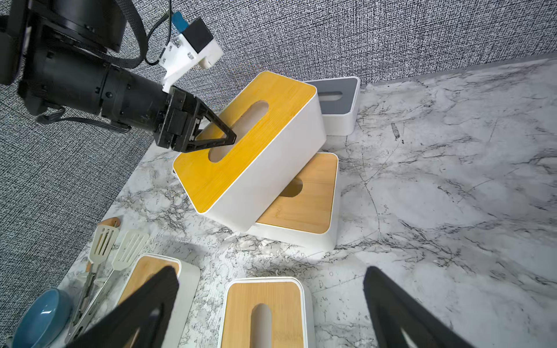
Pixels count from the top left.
Question: To line the hand up with the yellow-orange lid near 250,144, how far left or right, and how far up or down, in inches? Answer in JSON. Positive means right and up.
Answer: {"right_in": -1.1, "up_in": 0.1}

Question: Check whether the bamboo-lidded box near 304,198 lies right of the TCP. Answer in JSON.
Answer: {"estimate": true}

Question: How far forward must the end effector still travel before its fingertips draw even with the bamboo-lidded box near 304,198, in inches? Answer in JSON.
Answer: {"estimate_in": 7.3}

